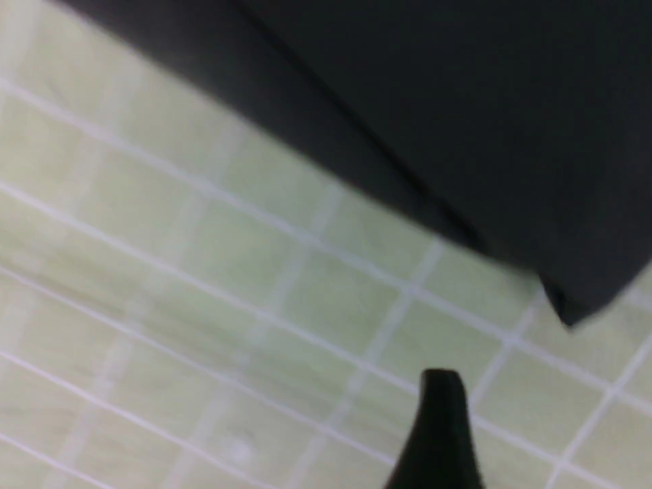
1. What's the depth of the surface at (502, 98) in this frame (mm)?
215
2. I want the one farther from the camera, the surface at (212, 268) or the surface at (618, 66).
surface at (212, 268)
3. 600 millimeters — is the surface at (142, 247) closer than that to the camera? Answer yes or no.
Yes
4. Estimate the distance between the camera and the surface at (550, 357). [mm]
238
